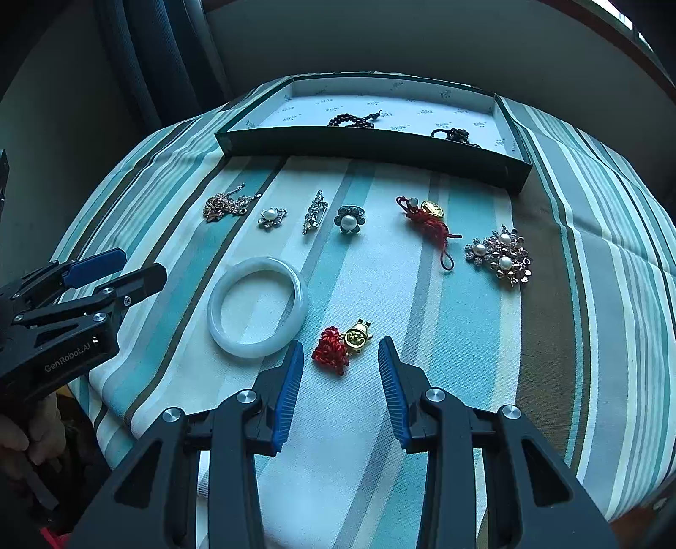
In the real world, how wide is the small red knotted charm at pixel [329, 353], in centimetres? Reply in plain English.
The width across the small red knotted charm at pixel [329, 353] works out to 1.7 centimetres.
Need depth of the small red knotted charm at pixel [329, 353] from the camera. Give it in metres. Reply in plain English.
The range from the camera to the small red knotted charm at pixel [329, 353] is 0.135 metres.
